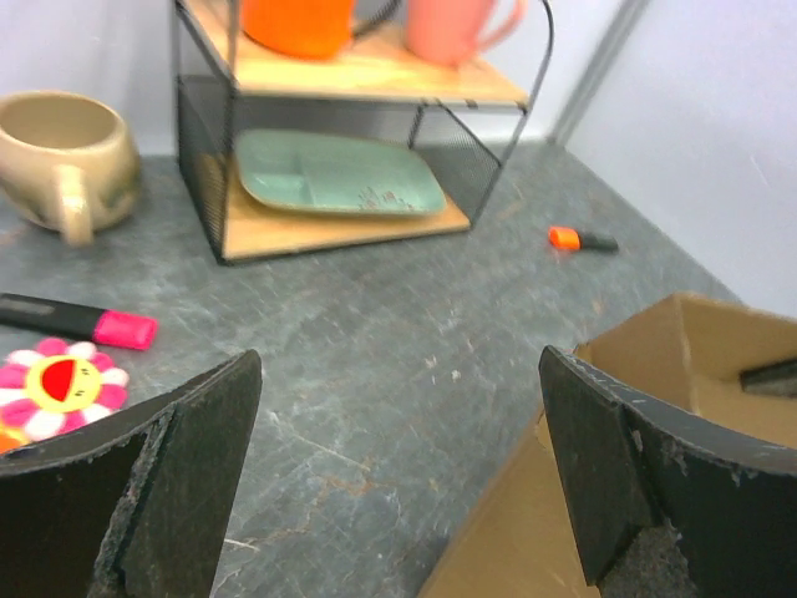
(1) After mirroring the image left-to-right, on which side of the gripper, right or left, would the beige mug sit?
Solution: right
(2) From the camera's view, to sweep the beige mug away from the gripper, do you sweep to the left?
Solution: yes
